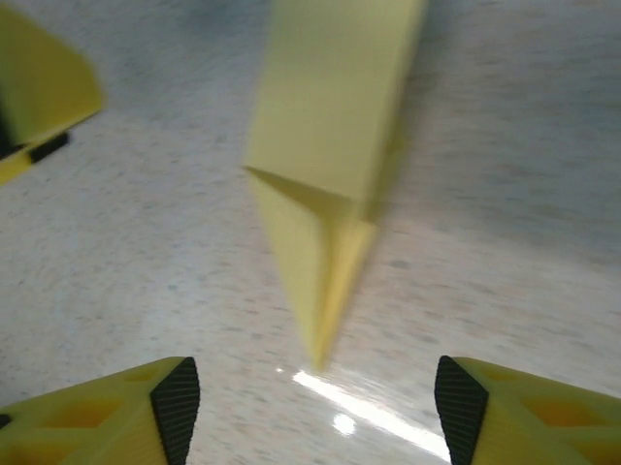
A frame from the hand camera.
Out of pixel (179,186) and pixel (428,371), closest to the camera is pixel (428,371).
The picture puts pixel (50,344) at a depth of 12.5 in.
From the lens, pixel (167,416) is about 3.0 in away.
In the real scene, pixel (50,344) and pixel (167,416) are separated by 12.3 in, point to point.
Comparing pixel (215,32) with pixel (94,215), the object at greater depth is pixel (94,215).
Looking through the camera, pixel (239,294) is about 9.2 in away.
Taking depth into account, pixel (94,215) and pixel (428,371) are 10.4 in apart.
